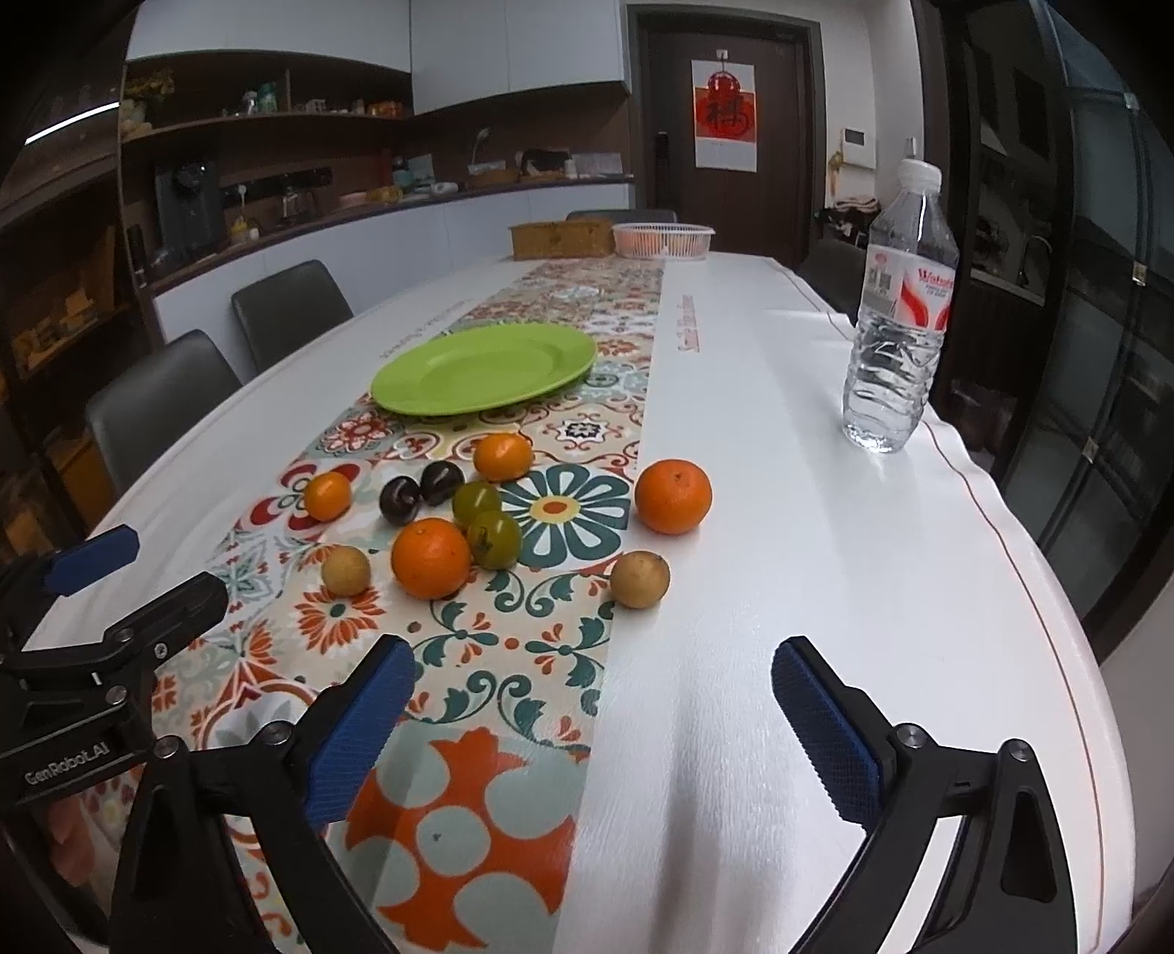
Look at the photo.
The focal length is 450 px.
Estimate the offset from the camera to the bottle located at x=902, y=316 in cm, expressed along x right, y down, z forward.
20.2, -12.4, 22.7
